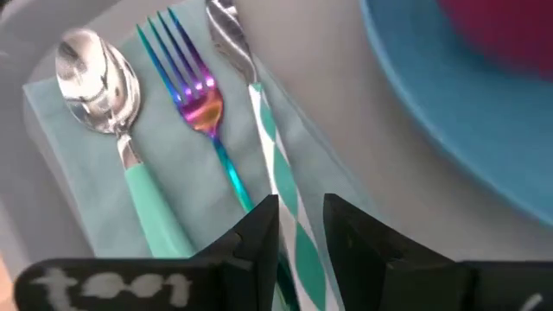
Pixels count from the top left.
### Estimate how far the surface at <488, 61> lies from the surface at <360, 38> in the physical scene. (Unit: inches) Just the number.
2.5

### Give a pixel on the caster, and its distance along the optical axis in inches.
Not found.

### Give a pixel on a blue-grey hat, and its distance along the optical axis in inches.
Not in this picture.

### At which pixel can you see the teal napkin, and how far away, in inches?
<95, 164>, 5.7 inches

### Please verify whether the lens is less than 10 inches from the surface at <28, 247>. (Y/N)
Y.

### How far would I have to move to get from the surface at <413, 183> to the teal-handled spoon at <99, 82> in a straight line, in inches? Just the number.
6.5

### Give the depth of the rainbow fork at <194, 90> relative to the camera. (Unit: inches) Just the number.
5.7

